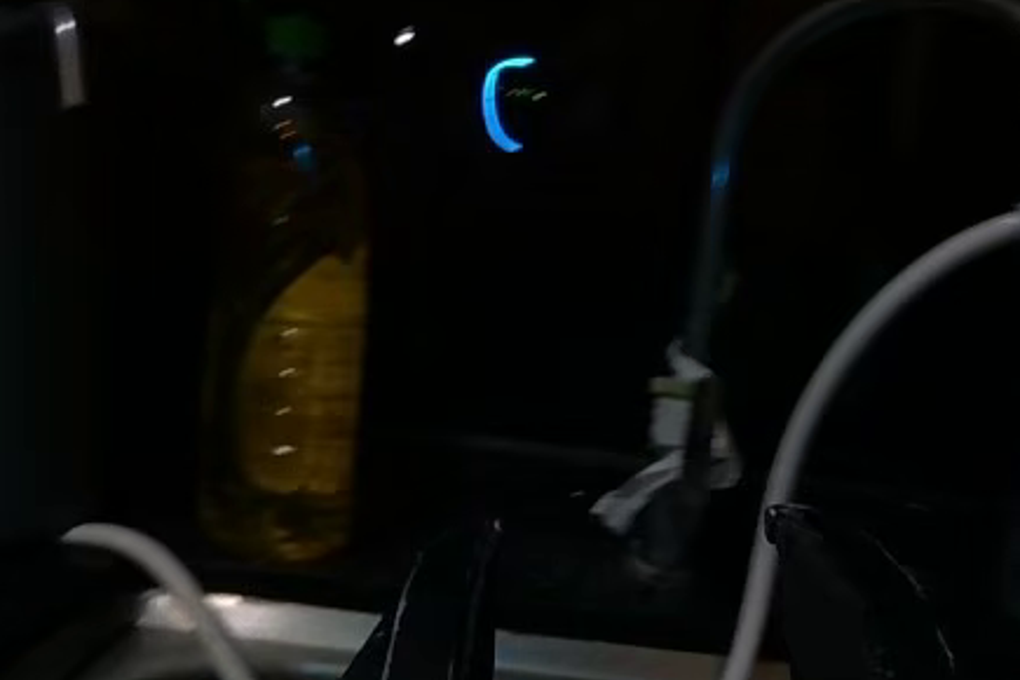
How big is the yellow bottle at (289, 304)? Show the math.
True size ≈ 25.3 cm
Edges: (269, 558), (312, 32)
Size in pixels = sqrt((312 - 269)^2 + (558 - 32)^2) = 528 px
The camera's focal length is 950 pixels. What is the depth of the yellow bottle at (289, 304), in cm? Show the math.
Depth = focal length * true size / size in pixels = 950 * 25.3 / 528 = 45.5 cm
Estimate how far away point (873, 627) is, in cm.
8.1
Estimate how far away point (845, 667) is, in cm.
8.3
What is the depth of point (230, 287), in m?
0.463
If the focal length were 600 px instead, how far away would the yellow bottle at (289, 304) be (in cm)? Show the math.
Depth = focal length * true size / size in pixels = 600 * 25.3 / 528 = 28.8 cm
